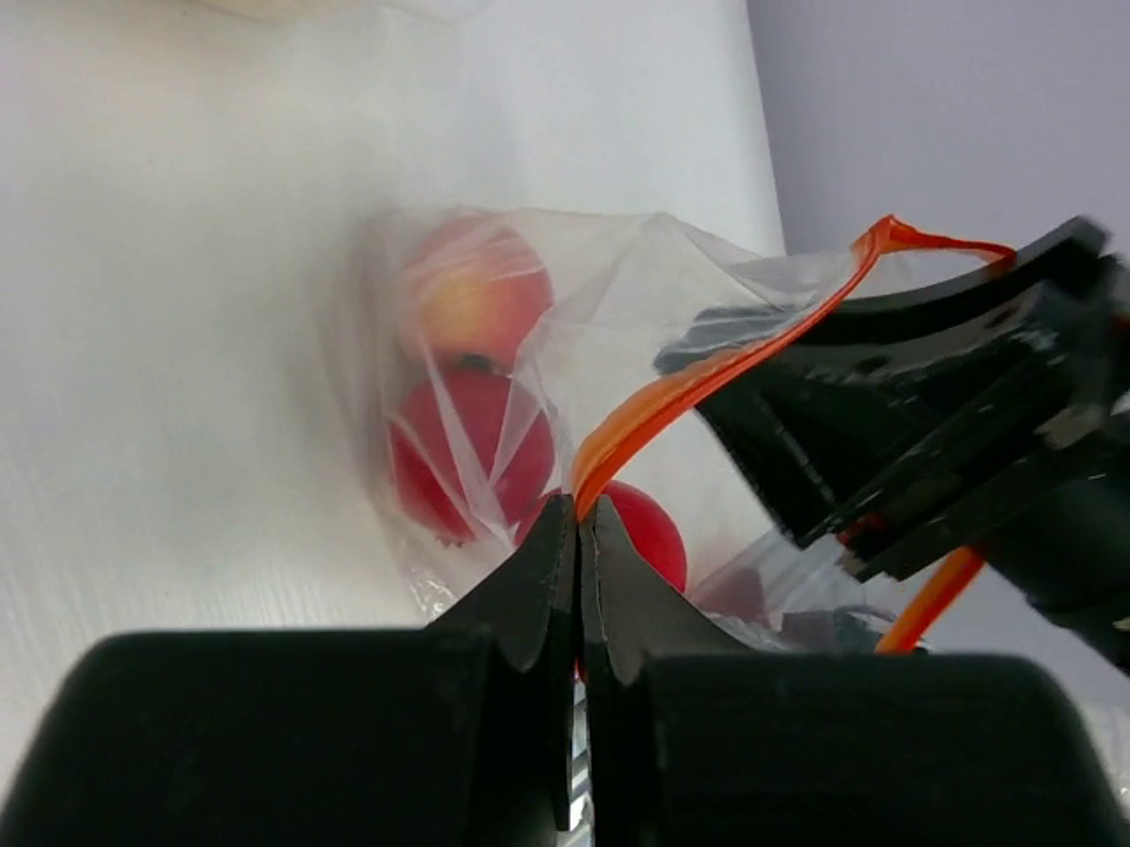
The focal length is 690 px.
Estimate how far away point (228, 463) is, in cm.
27.8
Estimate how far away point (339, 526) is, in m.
0.31
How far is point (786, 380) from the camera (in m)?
0.20
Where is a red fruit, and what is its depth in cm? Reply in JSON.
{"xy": [426, 472], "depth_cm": 32.8}
